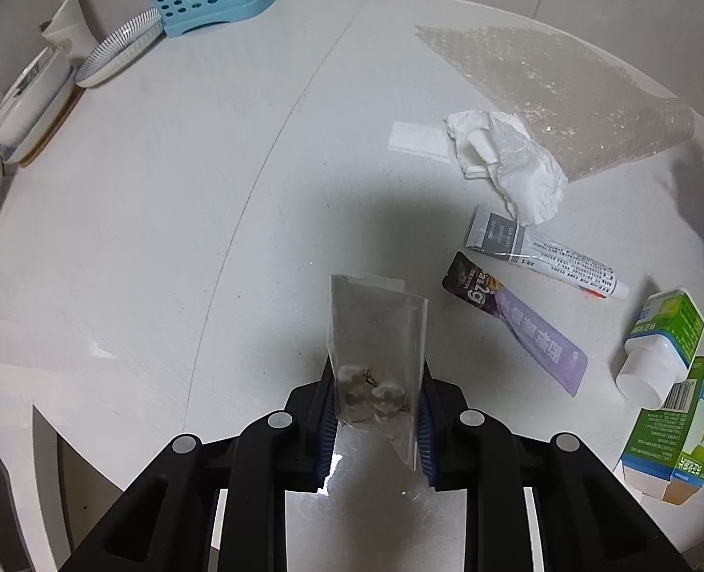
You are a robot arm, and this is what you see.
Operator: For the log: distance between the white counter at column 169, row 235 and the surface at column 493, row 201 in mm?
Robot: 212
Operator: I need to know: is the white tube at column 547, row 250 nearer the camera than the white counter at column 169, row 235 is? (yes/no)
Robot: Yes.
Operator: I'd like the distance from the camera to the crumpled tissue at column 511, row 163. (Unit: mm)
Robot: 150
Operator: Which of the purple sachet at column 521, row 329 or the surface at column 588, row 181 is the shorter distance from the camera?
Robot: purple sachet at column 521, row 329
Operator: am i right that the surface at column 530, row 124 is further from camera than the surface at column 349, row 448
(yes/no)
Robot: Yes.
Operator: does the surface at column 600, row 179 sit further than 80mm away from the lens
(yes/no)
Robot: Yes.
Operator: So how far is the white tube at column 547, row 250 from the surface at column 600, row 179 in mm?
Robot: 97
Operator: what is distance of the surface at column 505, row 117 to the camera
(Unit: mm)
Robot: 185
